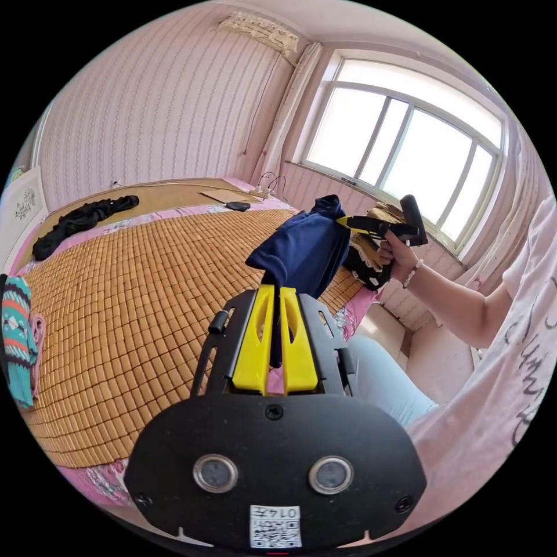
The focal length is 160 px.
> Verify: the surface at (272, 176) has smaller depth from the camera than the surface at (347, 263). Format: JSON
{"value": false}
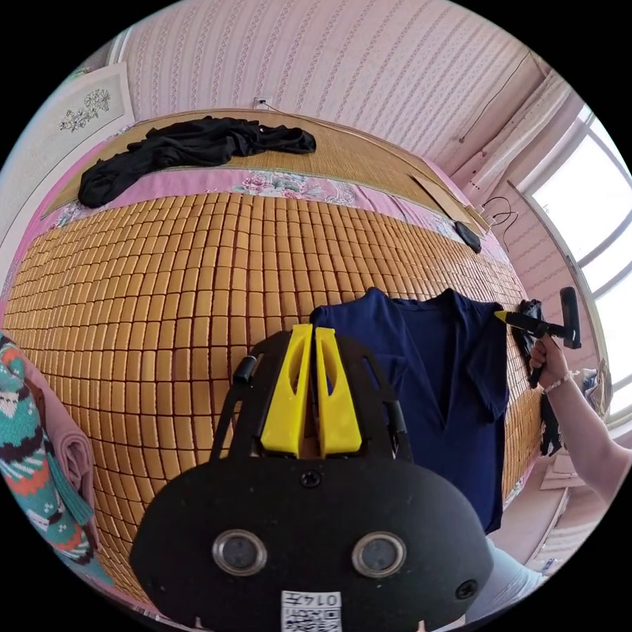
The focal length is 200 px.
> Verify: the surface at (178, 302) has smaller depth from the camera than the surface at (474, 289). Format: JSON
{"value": true}
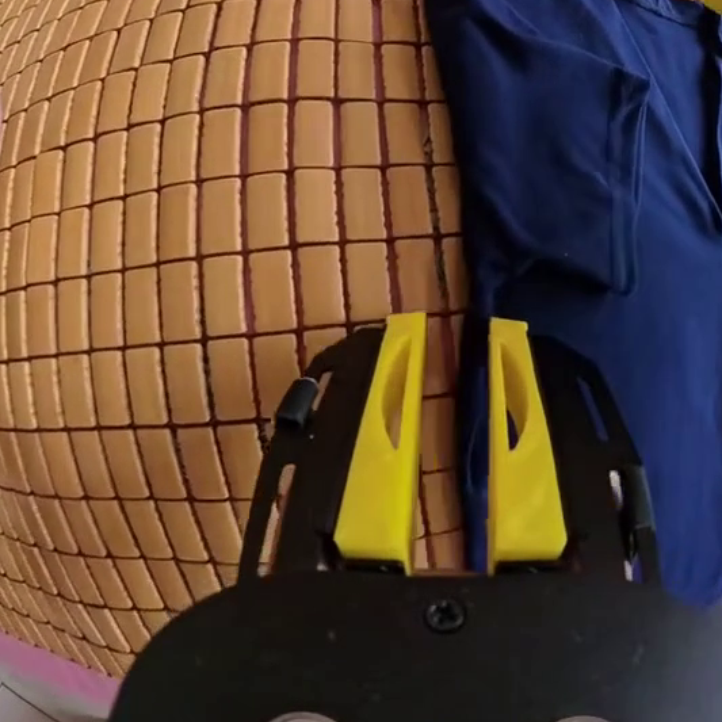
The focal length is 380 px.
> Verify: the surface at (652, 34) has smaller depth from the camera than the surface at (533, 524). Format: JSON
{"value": false}
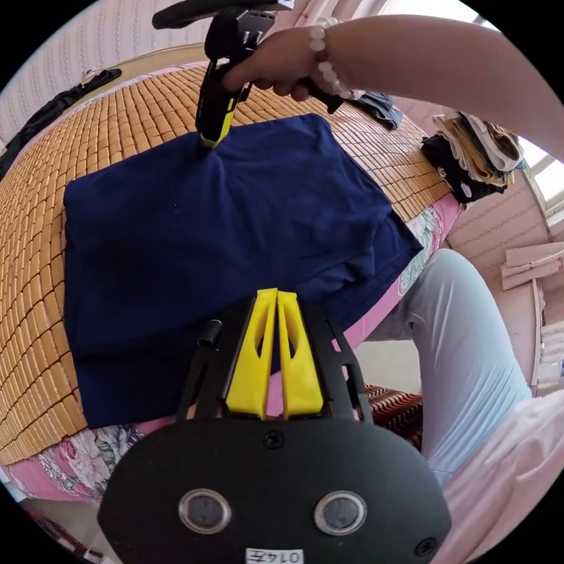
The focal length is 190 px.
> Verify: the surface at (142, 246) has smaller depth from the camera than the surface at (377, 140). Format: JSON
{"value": true}
